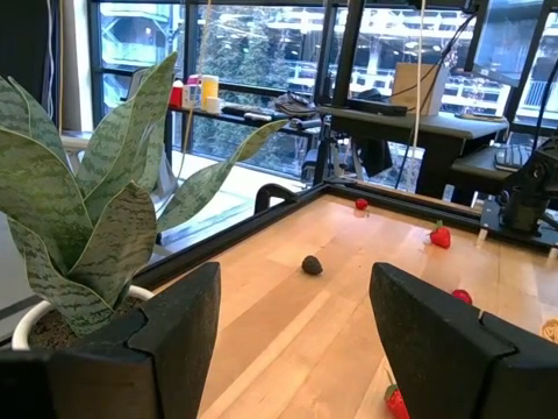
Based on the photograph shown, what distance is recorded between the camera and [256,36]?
11.814ft

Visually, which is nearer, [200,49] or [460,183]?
[460,183]

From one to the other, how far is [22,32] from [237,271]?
3.65m

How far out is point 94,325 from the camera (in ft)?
0.76

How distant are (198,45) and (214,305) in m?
4.25

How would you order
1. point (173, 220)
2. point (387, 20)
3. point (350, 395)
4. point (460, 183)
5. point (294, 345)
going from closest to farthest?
point (173, 220), point (350, 395), point (294, 345), point (460, 183), point (387, 20)

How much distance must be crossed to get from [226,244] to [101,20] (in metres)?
4.65

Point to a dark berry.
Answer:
[313,263]

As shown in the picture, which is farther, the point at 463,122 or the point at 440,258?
the point at 463,122

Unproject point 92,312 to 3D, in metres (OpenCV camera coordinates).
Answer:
(-0.114, 0.063, 0.222)

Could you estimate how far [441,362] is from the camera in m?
0.07

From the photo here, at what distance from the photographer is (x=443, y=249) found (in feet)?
2.06

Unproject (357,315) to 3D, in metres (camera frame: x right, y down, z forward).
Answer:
(0.087, 0.119, 0.423)

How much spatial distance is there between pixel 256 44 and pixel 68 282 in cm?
379.0

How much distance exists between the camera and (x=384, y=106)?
3.847ft

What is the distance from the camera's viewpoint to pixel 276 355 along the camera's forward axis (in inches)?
13.71

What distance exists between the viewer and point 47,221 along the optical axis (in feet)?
0.60

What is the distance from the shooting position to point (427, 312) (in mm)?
75
